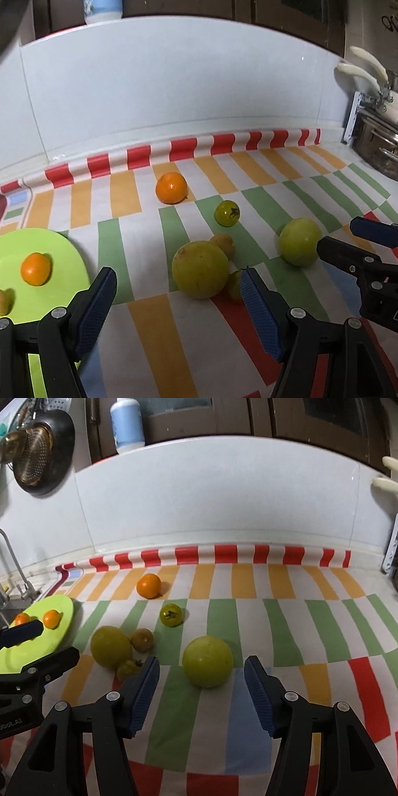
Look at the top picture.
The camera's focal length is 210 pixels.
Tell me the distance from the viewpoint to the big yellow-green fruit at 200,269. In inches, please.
6.1
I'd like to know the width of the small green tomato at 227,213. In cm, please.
2.8
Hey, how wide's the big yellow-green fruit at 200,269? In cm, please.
4.5
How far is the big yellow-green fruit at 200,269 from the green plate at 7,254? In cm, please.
23.5
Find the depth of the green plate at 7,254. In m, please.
0.201
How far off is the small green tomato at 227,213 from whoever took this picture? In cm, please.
22.7
